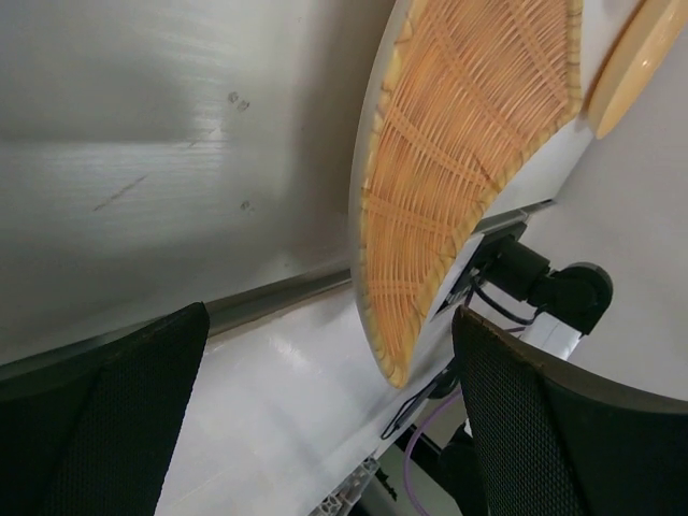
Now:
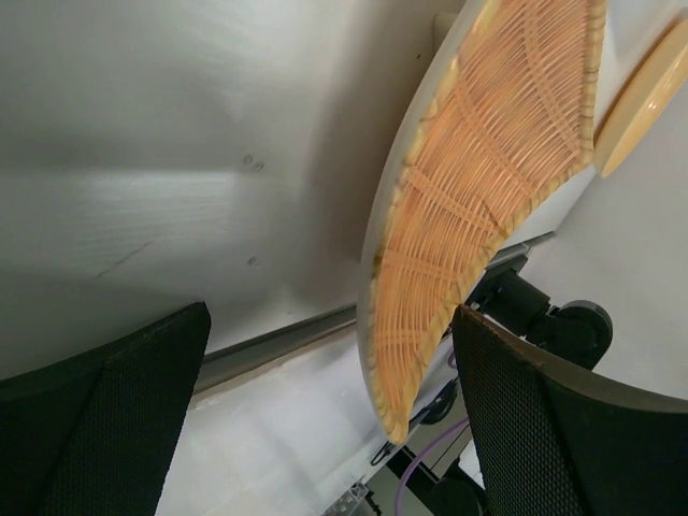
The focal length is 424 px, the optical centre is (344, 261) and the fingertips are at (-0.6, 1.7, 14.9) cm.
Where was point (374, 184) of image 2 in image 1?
[357, 116]
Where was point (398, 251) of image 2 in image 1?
[390, 201]
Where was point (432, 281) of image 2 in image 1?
[427, 234]
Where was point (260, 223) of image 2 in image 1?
[250, 166]
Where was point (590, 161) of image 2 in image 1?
[580, 113]
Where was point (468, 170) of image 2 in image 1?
[456, 121]
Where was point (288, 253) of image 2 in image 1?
[280, 200]
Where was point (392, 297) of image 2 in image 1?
[387, 248]
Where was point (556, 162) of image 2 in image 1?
[545, 113]
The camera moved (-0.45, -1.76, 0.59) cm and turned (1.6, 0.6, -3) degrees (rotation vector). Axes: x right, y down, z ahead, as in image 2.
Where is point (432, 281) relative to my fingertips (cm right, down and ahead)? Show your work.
In image 1: (427, 234)
Lens distortion: small
Corrected for the turn = (427, 234) rotated by (-1.6, -0.6, 3) degrees = (423, 250)
Shift in y = 250 - 281 = -31 px
Pixels from centre = 250 - 261 = -11 px
Depth = (focal length * move down - pixels from centre * move ahead) / shift = (424 * (-1.76) - (-11) * 0.59) / (-31) = (-746.24 - (-6.49)) / (-31) = -739.75 / (-31) = 23.9 cm
Right of the camera = (x - centre x) * depth / focal length = (432 - 344) * 23.9 / 424 = 5.0 cm
Down from the camera = (y - centre y) * depth / focal length = (281 - 261) * 23.9 / 424 = 1.1 cm
Offset = (right, down, depth) - fingertips = (5.0, 1.1, 23.9) - (-0.6, 1.7, 14.9) = (5.6, -0.6, 9.0) cm
If I closed now, would that point be between the fingertips? no
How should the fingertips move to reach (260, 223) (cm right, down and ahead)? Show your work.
In image 1: (250, 166)
Lens distortion: small
Corrected for the turn = (250, 166) rotated by (-1.6, -0.6, 3) degrees = (251, 173)
Shift in y = 173 - 223 = -50 px
Pixels from centre = 173 - 261 = -88 px
Depth = (focal length * move down - pixels from centre * move ahead) / shift = (424 * (-1.76) - (-88) * 0.59) / (-50) = (-746.24 - (-51.92)) / (-50) = -694.32 / (-50) = 13.9 cm
Right of the camera = (x - centre x) * depth / focal length = (260 - 344) * 13.9 / 424 = -2.8 cm
Down from the camera = (y - centre y) * depth / focal length = (223 - 261) * 13.9 / 424 = -1.2 cm
Offset = (right, down, depth) - fingertips = (-2.8, -1.2, 13.9) - (-0.6, 1.7, 14.9) = (-2.2, -2.9, -1.0) cm
If I closed now, would that point be between the fingertips? no
